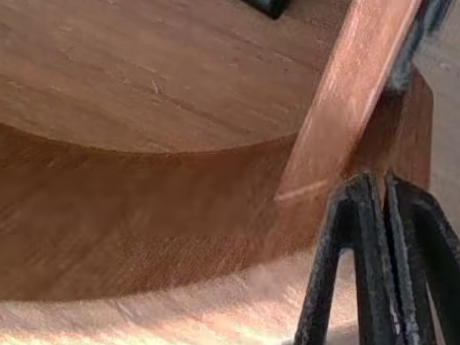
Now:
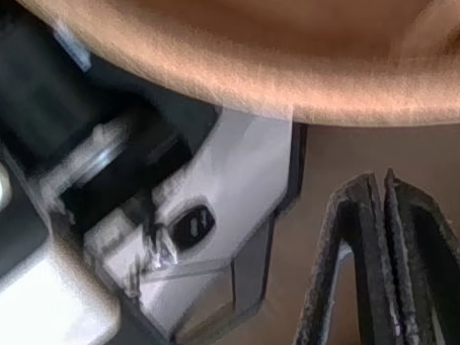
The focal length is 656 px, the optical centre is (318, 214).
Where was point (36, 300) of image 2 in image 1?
out of view
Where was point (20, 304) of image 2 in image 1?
out of view
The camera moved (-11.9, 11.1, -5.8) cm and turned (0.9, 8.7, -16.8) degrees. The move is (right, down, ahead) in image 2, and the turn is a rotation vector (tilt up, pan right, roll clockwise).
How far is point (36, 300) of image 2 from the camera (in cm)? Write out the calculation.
Same point in image 1: out of view, so can't triangulate
Estimated depth ≈ 33.1 cm
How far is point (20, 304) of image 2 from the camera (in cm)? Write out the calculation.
Same point in image 1: out of view, so can't triangulate
Estimated depth ≈ 33.0 cm
